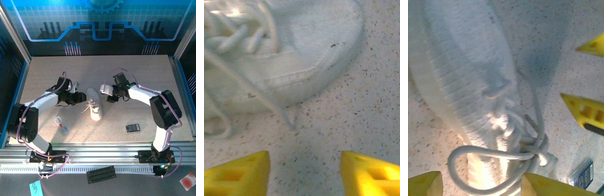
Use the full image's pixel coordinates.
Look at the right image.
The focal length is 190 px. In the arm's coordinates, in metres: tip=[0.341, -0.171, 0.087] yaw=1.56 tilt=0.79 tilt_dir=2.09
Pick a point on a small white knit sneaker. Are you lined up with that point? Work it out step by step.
Small white knit sneaker: at (464, 80)
Going straight down, the gripper lands at: (419, 148)
Gap right in the picture ~ 0.014 m
Gap up in the picture ~ 0.052 m
Picture right, in the arm's axes = (cos(yaw), sin(yaw)) = (cos(1.56), sin(1.56)) = (0.011, 1.000)
Picture up, in the arm's axes = (-sin(yaw), cos(yaw)) = (-1.000, 0.011)
Move = gap right * picture right + gap up * picture up = 0.014 * (0.011, 1.000) + 0.052 * (-1.000, 0.011) = (-0.052, 0.015) m
Target = tip + move = (0.341, -0.171) + (-0.052, 0.015) = (0.289, -0.156) m
Length of the move = sqrt((-0.052)**2 + 0.015**2) = 0.054 m
Lined up (within 0.02 m)? 0.054 >= 0.02, so no
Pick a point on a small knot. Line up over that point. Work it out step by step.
Small knot: at (539, 153)
Going straight down, the gripper lands at: (419, 148)
Gap right in the picture ~ 0.059 m
Gap up in the picture ~ 0.001 m
Picture right, in the arm's axes = (cos(yaw), sin(yaw)) = (cos(1.56), sin(1.56)) = (0.011, 1.000)
Picture up, in the arm's axes = (-sin(yaw), cos(yaw)) = (-1.000, 0.011)
Move = gap right * picture right + gap up * picture up = 0.059 * (0.011, 1.000) + 0.001 * (-1.000, 0.011) = (0.000, 0.059) m
Target = tip + move = (0.341, -0.171) + (0.000, 0.059) = (0.341, -0.112) m
Length of the move = sqrt(0.000**2 + 0.059**2) = 0.059 m
Already lined up (within 0.02 m)? 0.059 >= 0.02, so no
